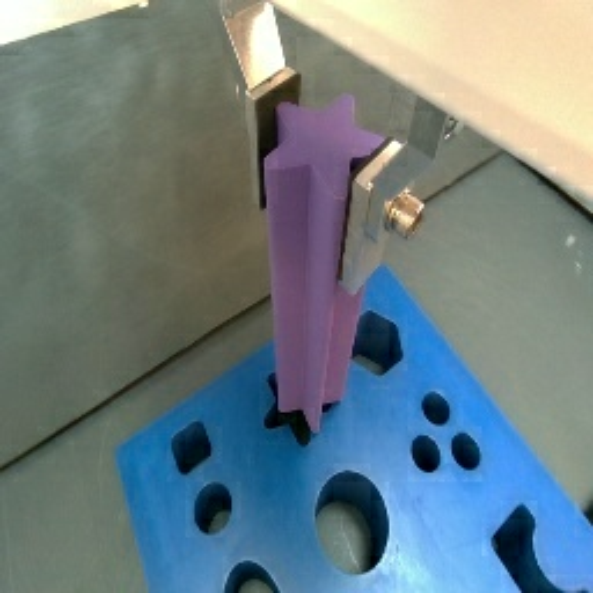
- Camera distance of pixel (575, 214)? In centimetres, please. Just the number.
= 41.1
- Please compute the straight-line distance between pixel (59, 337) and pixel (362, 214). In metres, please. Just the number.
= 0.260
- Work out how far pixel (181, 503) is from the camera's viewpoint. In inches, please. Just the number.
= 8.5
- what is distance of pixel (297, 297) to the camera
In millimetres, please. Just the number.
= 162
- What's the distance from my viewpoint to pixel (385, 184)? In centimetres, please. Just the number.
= 10.8
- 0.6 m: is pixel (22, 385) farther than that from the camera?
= no
